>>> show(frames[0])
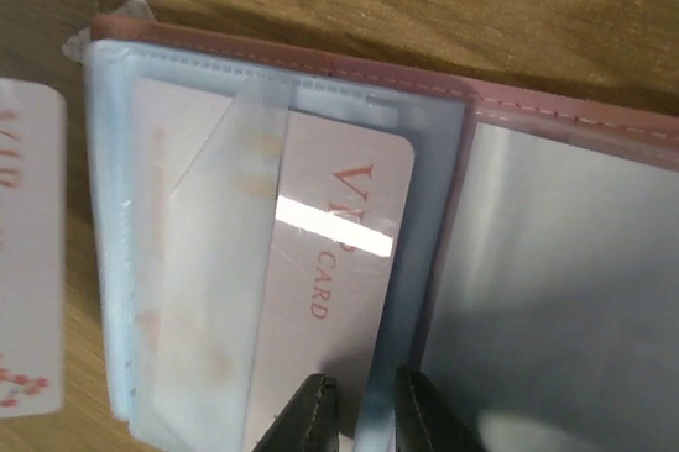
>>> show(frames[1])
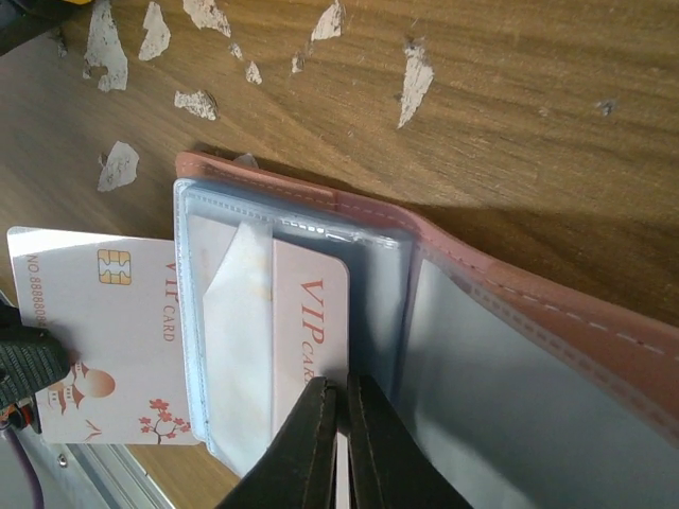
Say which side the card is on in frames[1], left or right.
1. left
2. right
1

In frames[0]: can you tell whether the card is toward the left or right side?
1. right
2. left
2

